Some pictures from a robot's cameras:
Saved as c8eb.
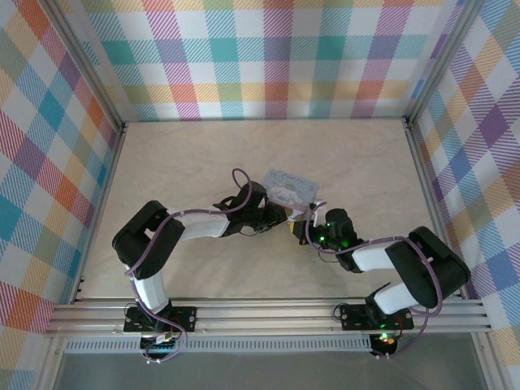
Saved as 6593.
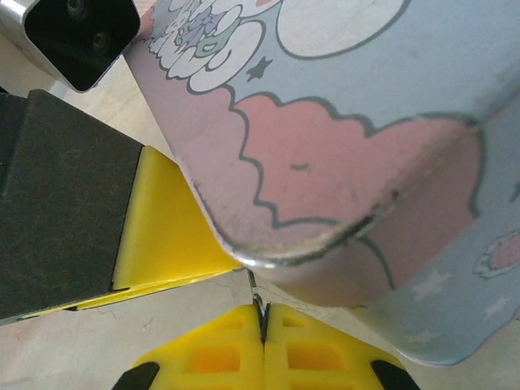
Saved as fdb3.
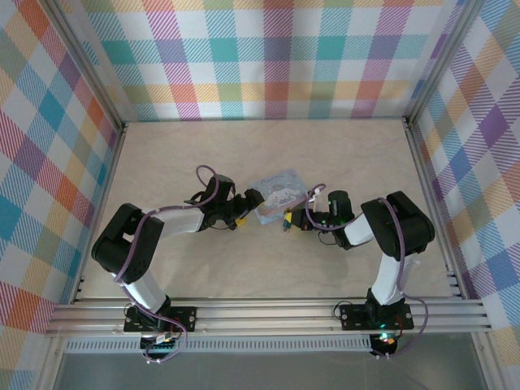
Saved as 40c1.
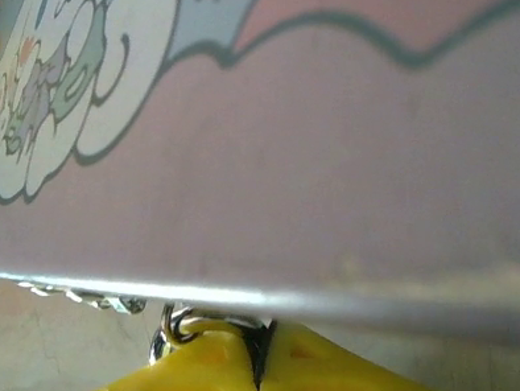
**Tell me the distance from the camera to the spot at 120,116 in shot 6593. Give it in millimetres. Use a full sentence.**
The distance between the camera and the spot at 120,116 in shot 6593 comes out to 378 millimetres.

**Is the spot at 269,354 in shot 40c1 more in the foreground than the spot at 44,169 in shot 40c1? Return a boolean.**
false

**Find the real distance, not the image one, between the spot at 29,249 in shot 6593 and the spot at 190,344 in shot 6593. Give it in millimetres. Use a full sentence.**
The distance separating the spot at 29,249 in shot 6593 and the spot at 190,344 in shot 6593 is roughly 41 millimetres.

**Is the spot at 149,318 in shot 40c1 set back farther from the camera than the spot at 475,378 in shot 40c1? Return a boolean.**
true

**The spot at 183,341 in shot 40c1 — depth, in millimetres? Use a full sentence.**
The spot at 183,341 in shot 40c1 has a depth from the camera of 88 millimetres.

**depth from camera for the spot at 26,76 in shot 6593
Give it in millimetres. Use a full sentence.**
The range from the camera to the spot at 26,76 in shot 6593 is 125 millimetres.

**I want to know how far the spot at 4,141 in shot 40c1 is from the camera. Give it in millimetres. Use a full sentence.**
Seen from the camera, the spot at 4,141 in shot 40c1 lies at a depth of 82 millimetres.

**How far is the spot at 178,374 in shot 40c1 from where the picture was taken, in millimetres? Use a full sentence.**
The depth of the spot at 178,374 in shot 40c1 is 74 millimetres.

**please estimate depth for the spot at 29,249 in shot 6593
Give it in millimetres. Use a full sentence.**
The distance between the lens and the spot at 29,249 in shot 6593 is 73 millimetres.

